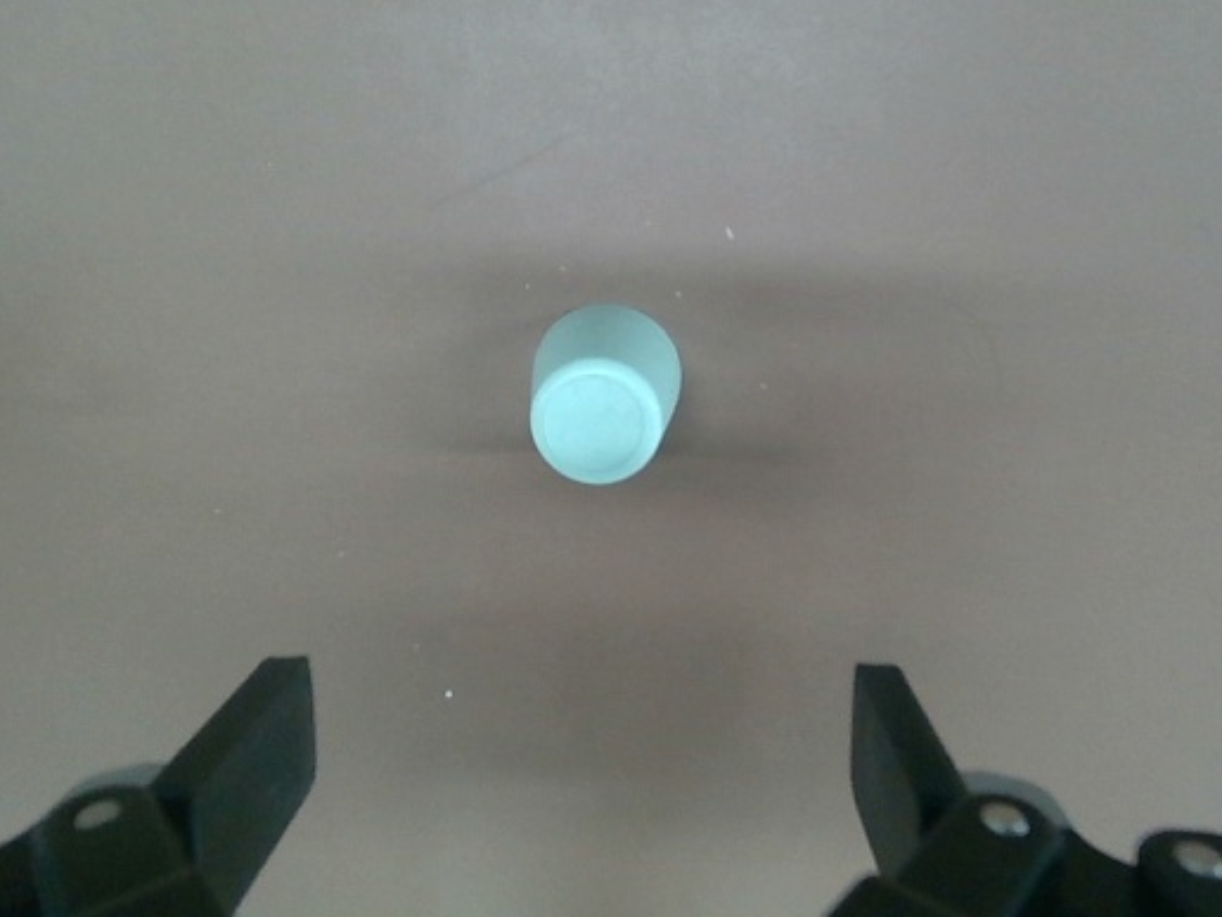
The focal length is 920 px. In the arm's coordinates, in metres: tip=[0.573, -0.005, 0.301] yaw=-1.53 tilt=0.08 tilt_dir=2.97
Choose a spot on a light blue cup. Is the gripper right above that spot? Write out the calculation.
Light blue cup: at (607, 377)
Spot straight below the gripper: (630, 388)
Error right in the image ≈ -0.010 m
Error up in the image ≈ 0.004 m
Image right, in the arm's axes = (cos(yaw), sin(yaw)) = (cos(-1.53), sin(-1.53)) = (0.041, -0.999)
Image up, in the arm's axes = (-sin(yaw), cos(yaw)) = (0.999, 0.041)
Move = error right · image right + error up · image up = -0.010 · (0.041, -0.999) + 0.004 · (0.999, 0.041) = (0.004, 0.010) m
Target = tip + move = (0.573, -0.005) + (0.004, 0.010) = (0.577, 0.005) m
Distance to move = √(0.004² + 0.010²) = 0.011 m
Lined up (within 0.02 m)? 0.011 < 0.02, so yes
